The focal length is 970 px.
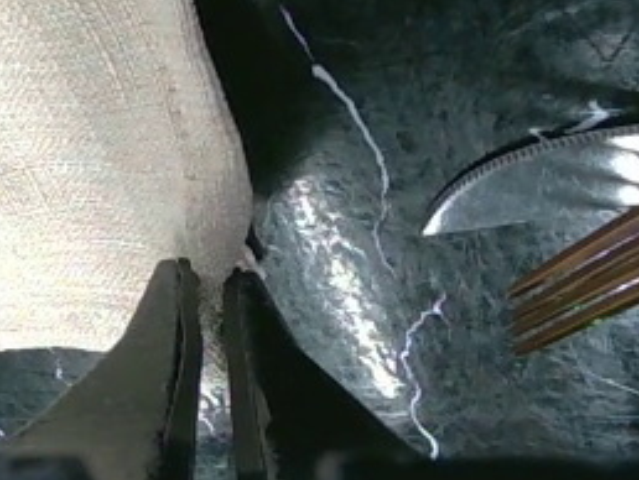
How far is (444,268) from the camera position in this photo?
161 millimetres

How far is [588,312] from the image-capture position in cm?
14.3

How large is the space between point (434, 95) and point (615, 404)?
0.077 m

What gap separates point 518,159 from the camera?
0.141 metres

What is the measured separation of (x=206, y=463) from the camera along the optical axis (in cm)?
21.7

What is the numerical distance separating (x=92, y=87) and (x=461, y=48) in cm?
5.3

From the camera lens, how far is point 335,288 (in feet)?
0.551

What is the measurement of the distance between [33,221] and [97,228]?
0.037ft

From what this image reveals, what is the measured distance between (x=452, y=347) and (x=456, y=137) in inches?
1.92

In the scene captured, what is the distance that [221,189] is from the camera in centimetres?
14.7

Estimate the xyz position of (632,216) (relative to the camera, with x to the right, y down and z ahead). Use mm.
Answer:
(41, -3, 131)

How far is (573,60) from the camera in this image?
0.129 meters

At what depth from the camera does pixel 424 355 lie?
178 mm

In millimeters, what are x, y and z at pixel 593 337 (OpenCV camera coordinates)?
(45, 16, 170)

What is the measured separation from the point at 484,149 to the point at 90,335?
0.080 meters

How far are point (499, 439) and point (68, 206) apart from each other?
9.6 centimetres

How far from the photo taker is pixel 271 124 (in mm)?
143

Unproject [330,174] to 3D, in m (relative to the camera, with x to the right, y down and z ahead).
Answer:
(0.001, -0.010, 0.149)
